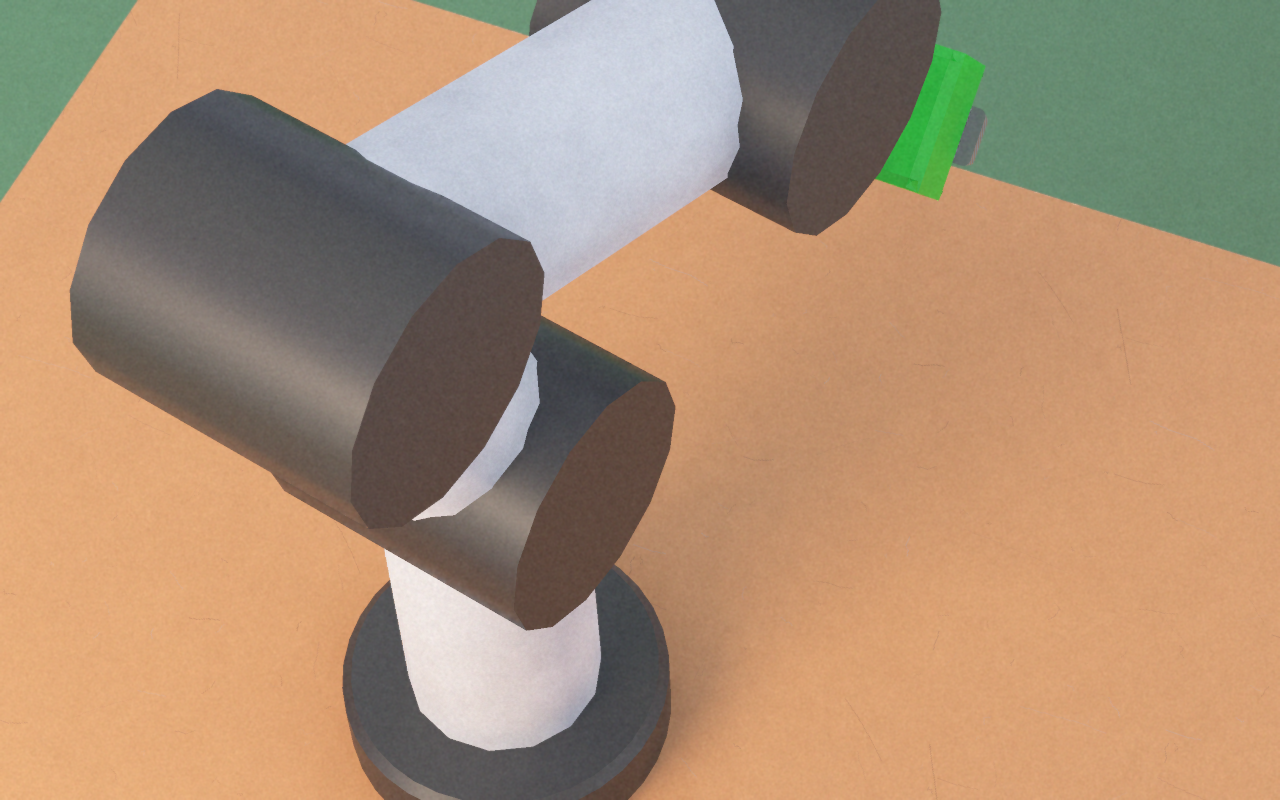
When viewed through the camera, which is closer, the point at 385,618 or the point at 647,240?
the point at 385,618

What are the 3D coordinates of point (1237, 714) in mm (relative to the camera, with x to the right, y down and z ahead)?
(240, 126, 1309)

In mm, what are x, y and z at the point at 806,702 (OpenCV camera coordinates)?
(68, 123, 1320)

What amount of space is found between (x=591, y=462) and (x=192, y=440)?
336mm

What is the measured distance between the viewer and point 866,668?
1328mm

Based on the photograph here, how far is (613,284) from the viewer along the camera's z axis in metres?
1.444

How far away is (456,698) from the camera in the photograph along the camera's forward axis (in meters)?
1.246

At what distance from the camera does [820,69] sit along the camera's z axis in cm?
107.3

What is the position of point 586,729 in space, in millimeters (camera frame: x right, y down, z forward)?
(-21, 129, 1277)

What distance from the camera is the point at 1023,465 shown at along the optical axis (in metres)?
1.381

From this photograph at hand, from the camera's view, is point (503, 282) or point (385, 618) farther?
point (385, 618)

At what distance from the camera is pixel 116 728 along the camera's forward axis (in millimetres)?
1325

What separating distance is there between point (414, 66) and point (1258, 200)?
89.8 cm

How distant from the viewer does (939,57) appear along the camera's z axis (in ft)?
4.105

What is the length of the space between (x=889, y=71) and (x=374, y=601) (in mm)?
335

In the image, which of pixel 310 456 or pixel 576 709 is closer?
pixel 310 456

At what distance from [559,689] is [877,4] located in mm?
315

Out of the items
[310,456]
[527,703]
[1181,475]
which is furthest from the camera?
[1181,475]

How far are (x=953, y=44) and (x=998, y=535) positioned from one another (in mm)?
1024

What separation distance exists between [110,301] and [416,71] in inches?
21.86

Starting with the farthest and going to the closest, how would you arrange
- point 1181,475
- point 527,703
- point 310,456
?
point 1181,475, point 527,703, point 310,456

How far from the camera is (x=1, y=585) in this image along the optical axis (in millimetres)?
1366

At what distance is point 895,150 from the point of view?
1.256 m
